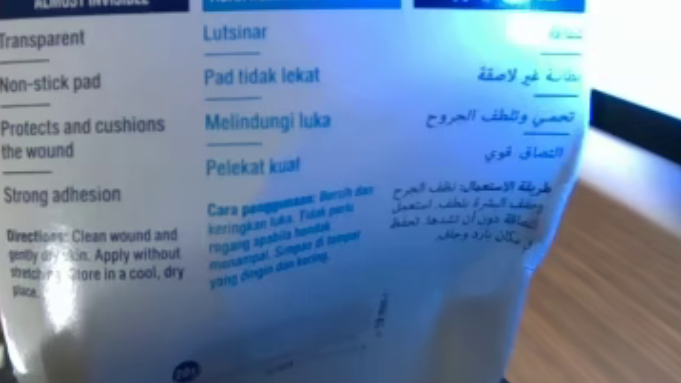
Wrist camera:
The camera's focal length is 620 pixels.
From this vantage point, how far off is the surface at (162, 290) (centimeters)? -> 6.6 cm
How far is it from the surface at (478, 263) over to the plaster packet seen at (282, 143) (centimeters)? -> 2.7 cm
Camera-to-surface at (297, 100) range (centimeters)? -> 6.6 cm
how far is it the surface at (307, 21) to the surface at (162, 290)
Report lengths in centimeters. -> 3.3 cm
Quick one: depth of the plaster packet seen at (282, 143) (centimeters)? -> 6.6 cm
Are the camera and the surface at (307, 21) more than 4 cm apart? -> yep
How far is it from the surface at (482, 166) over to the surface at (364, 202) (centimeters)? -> 1.4 cm
